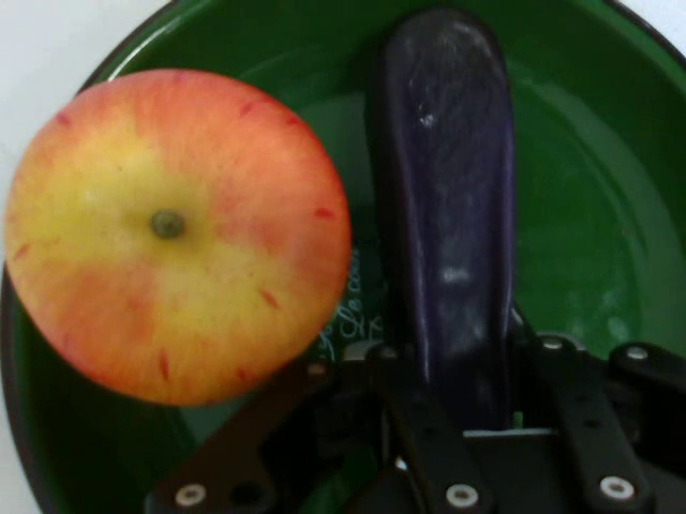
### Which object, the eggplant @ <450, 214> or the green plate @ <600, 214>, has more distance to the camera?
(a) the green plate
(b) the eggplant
a

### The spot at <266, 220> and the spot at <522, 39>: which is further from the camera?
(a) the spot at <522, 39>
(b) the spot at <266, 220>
a

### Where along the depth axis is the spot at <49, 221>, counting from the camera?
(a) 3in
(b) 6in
b

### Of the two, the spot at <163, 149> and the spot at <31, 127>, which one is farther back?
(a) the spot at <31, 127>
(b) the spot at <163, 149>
a

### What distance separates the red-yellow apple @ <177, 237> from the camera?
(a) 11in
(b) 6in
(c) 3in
b

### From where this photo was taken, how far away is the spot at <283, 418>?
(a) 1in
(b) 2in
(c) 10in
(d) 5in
d

